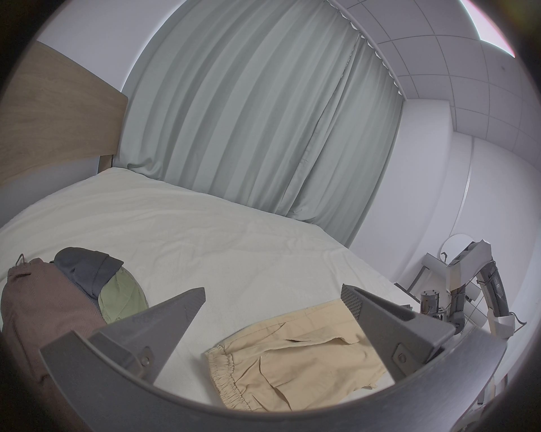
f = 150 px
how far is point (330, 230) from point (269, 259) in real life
around 57.2 inches

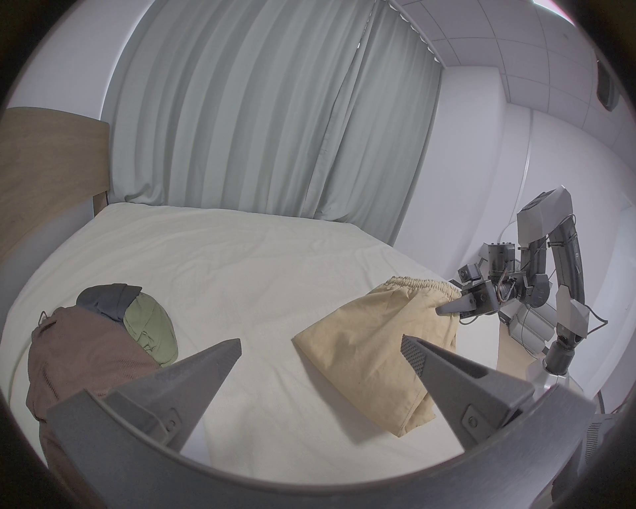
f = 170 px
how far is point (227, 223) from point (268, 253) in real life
around 14.3 inches

